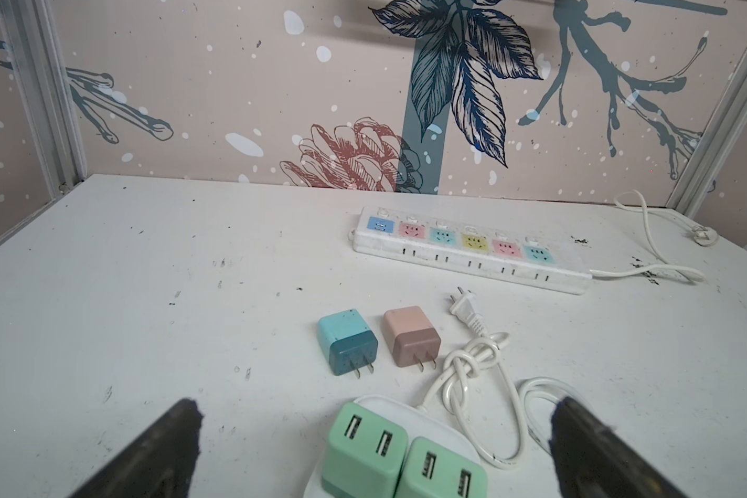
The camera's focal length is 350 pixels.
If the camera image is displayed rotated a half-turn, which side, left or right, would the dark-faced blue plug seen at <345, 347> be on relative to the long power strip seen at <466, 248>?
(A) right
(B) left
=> A
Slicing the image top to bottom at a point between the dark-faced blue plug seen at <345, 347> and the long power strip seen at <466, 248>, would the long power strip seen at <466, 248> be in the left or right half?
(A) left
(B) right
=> B
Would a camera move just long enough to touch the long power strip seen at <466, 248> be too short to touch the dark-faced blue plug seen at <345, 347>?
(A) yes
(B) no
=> B
